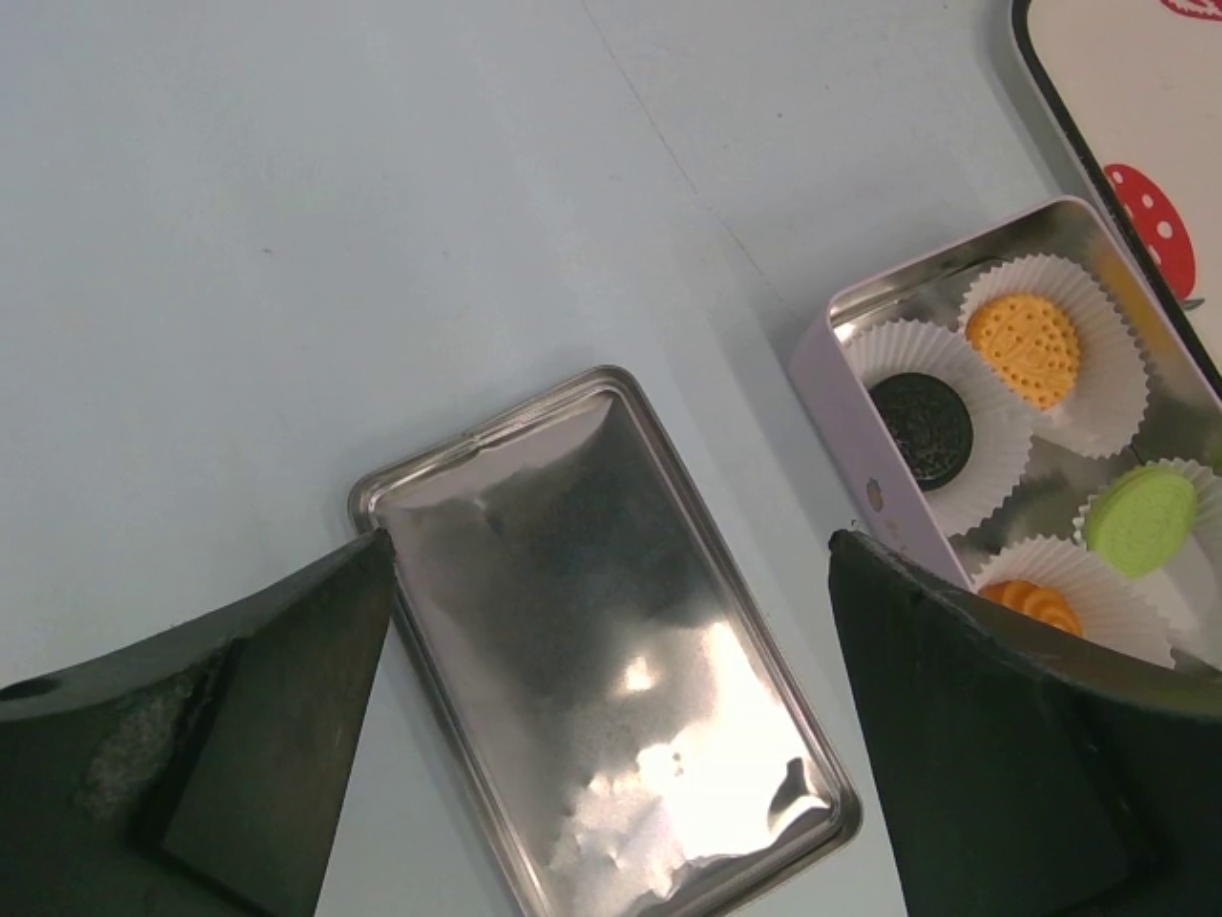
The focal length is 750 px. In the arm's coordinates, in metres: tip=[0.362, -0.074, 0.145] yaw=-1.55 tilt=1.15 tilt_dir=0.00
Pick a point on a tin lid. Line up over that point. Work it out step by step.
Tin lid: pixel (611, 631)
Going straight down, the gripper lands at: (604, 606)
Gap right in the picture ≈ 0.003 m
Gap up in the picture ≈ -0.009 m
Picture right, in the arm's axes = (cos(yaw), sin(yaw)) = (cos(-1.55), sin(-1.55)) = (0.021, -1.000)
Picture up, in the arm's axes = (-sin(yaw), cos(yaw)) = (1.000, 0.021)
Move = gap right × picture right + gap up × picture up = 0.003 × (0.021, -1.000) + (-0.009) × (1.000, 0.021) = (-0.009, -0.003) m
Goal = tip + move = (0.362, -0.074) + (-0.009, -0.003) = (0.353, -0.077) m
Distance to move = √((-0.009)² + (-0.003)²) = 0.009 m
Already lined up (within 0.02 m)? 0.009 < 0.02, so yes
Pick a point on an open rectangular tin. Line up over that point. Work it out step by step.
Open rectangular tin: pixel (841, 411)
Going straight down, the gripper lands at: (604, 606)
Gap right in the picture ≈ 0.087 m
Gap up in the picture ≈ 0.067 m
Picture right, in the arm's axes = (cos(yaw), sin(yaw)) = (cos(-1.55), sin(-1.55)) = (0.021, -1.000)
Picture up, in the arm's axes = (-sin(yaw), cos(yaw)) = (1.000, 0.021)
Move = gap right × picture right + gap up × picture up = 0.087 × (0.021, -1.000) + 0.067 × (1.000, 0.021) = (0.069, -0.086) m
Goal = tip + move = (0.362, -0.074) + (0.069, -0.086) = (0.431, -0.160) m
Distance to move = √(0.069² + (-0.086)²) = 0.110 m
Already lined up (within 0.02 m)? 0.110 ≥ 0.02, so no
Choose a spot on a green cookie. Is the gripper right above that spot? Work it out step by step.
Green cookie: pixel (1142, 516)
Going straight down, the gripper lands at: (604, 606)
Gap right in the picture ≈ 0.200 m
Gap up in the picture ≈ 0.028 m
Picture right, in the arm's axes = (cos(yaw), sin(yaw)) = (cos(-1.55), sin(-1.55)) = (0.021, -1.000)
Picture up, in the arm's axes = (-sin(yaw), cos(yaw)) = (1.000, 0.021)
Move = gap right × picture right + gap up × picture up = 0.200 × (0.021, -1.000) + 0.028 × (1.000, 0.021) = (0.032, -0.199) m
Goal = tip + move = (0.362, -0.074) + (0.032, -0.199) = (0.394, -0.273) m
Distance to move = √(0.032² + (-0.199)²) = 0.202 m
Lined up (within 0.02 m)? 0.202 ≥ 0.02, so no
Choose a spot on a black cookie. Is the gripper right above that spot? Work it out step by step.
Black cookie: pixel (923, 425)
Going straight down, the gripper lands at: (604, 606)
Gap right in the picture ≈ 0.123 m
Gap up in the picture ≈ 0.066 m
Picture right, in the arm's axes = (cos(yaw), sin(yaw)) = (cos(-1.55), sin(-1.55)) = (0.021, -1.000)
Picture up, in the arm's axes = (-sin(yaw), cos(yaw)) = (1.000, 0.021)
Move = gap right × picture right + gap up × picture up = 0.123 × (0.021, -1.000) + 0.066 × (1.000, 0.021) = (0.069, -0.122) m
Goal = tip + move = (0.362, -0.074) + (0.069, -0.122) = (0.431, -0.196) m
Distance to move = √(0.069² + (-0.122)²) = 0.140 m
Lined up (within 0.02 m)? 0.140 ≥ 0.02, so no
